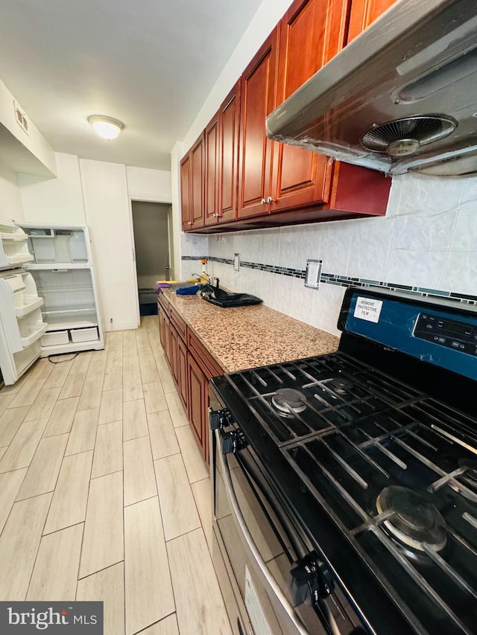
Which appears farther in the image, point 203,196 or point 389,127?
point 203,196

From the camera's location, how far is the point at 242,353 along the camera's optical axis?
1070mm

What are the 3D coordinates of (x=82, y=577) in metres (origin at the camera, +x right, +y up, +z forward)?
(-0.64, -1.07, 1.02)

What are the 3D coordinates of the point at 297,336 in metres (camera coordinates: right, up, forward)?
(0.30, -0.10, 1.29)

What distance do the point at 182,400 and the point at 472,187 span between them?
207 cm

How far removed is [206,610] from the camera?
3.11 feet

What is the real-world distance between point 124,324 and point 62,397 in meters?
1.90

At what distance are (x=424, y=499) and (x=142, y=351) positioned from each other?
127 inches

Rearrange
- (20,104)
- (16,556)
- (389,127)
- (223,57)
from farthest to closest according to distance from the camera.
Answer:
(20,104)
(223,57)
(16,556)
(389,127)

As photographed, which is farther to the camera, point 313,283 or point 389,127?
point 313,283

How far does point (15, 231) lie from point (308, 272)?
9.61 feet

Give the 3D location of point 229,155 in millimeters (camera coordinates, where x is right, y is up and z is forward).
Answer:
(-52, 982, 1517)

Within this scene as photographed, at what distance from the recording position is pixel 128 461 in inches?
62.9

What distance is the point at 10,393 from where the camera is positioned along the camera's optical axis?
7.41ft

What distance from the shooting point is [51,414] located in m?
2.01

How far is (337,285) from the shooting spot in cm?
125

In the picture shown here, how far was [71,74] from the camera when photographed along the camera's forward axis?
1.78 m

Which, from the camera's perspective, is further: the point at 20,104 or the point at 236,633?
the point at 20,104

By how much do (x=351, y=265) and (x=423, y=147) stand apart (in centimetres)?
51

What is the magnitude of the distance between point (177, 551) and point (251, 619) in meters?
0.62

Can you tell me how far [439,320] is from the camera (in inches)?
27.8

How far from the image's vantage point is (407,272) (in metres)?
0.94

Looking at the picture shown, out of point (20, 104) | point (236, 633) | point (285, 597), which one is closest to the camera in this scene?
point (285, 597)
